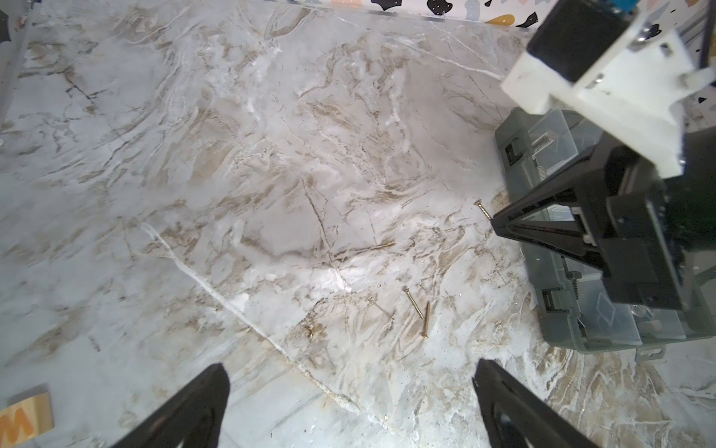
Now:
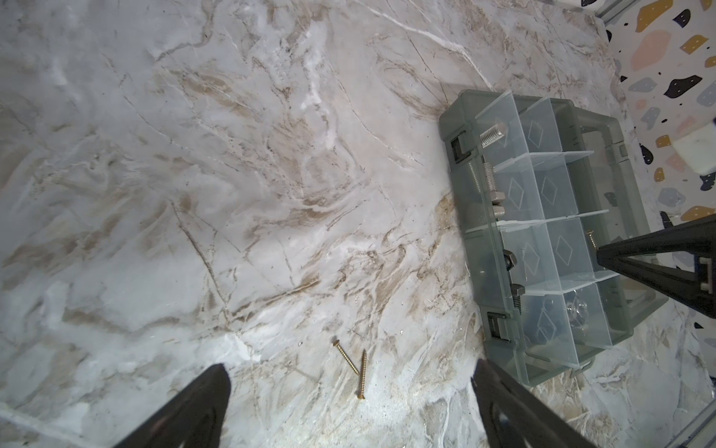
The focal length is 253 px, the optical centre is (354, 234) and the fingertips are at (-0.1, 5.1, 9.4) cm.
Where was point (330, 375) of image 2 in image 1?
[400, 314]
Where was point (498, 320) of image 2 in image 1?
[552, 293]
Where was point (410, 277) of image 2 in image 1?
[468, 252]
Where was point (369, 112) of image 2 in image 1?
[435, 127]
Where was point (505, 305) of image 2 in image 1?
[560, 283]
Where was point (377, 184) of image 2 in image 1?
[441, 179]
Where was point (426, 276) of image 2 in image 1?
[482, 253]
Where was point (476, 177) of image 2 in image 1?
[528, 176]
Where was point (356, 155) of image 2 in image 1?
[425, 157]
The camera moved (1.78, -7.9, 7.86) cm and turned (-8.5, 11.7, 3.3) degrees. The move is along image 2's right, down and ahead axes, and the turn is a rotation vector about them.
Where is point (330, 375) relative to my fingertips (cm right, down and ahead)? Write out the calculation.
Match in image 1: (400, 314)
Lens distortion: small
Without the rotation = (400, 314) rotated by (8.5, -11.7, -3.3) degrees = (350, 272)
Disparity in y = 272 - 375 = -103 px
Pixels from centre = 272 - 234 = 38 px
Depth = (focal length × move down - pixels from centre × move ahead) / disparity = (253 × (-7.9) - 38 × 7.86) / (-103) = (-1998.7 - 298.68) / (-103) = -2297.38 / (-103) = 22.3 cm
Right of the camera ≈ -2.1 cm
Down from the camera ≈ 11.6 cm
Offset = (right, down, depth) - fingertips = (-2.1, 11.6, 22.3) - (-0.1, 5.1, 9.4) = (-2.0, 6.5, 12.9) cm
Between the fingers? no
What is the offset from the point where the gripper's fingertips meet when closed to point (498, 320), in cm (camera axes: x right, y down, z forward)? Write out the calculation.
Match in image 1: (552, 293)
Lens distortion: small
Without the rotation = (552, 293) rotated by (8.5, -11.7, -3.3) degrees = (478, 241)
Disparity in y = 241 - 320 = -79 px
Pixels from centre = 241 - 234 = 7 px
Depth = (focal length × move down - pixels from centre × move ahead) / disparity = (253 × (-7.9) - 7 × 7.86) / (-79) = (-1998.7 - 55.02) / (-79) = -2053.72 / (-79) = 26.0 cm
Right of the camera ≈ 14.8 cm
Down from the camera ≈ 8.2 cm
Offset = (right, down, depth) - fingertips = (14.8, 8.2, 26.0) - (-0.1, 5.1, 9.4) = (14.9, 3.1, 16.6) cm
Between the fingers? no
